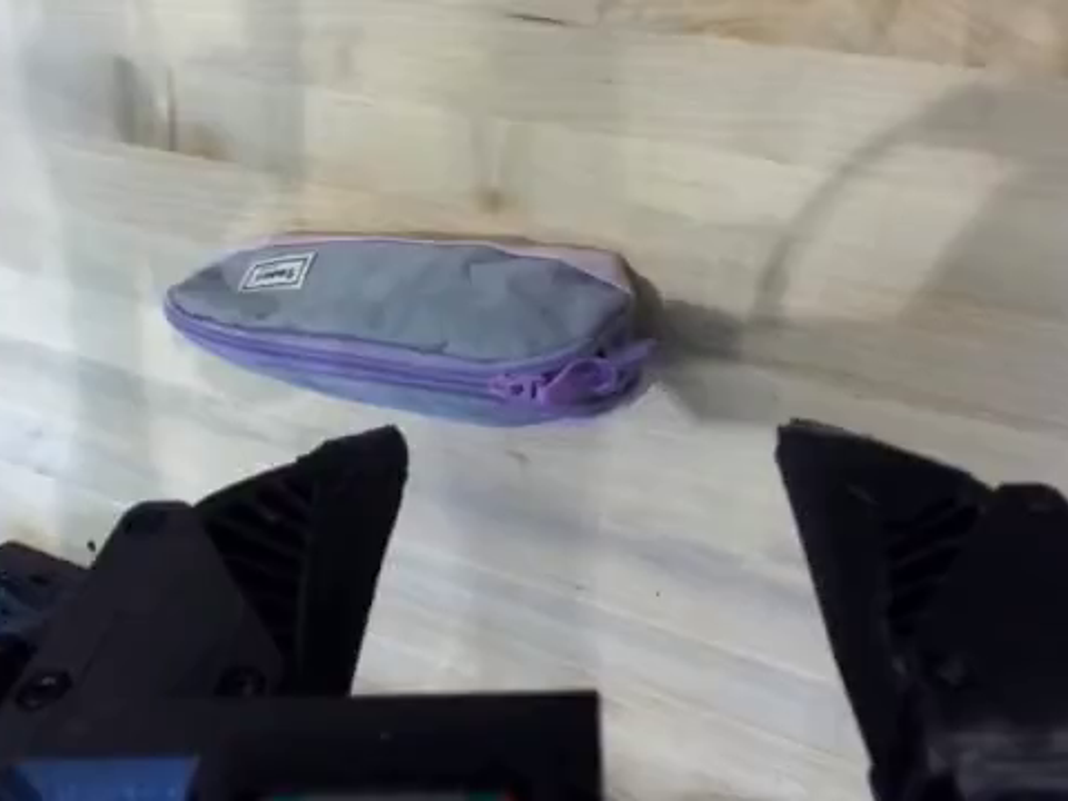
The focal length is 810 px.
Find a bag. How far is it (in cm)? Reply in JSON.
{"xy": [410, 323], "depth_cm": 32.6}
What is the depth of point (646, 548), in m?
0.412
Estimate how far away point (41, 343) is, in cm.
52.5
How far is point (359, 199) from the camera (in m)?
0.424
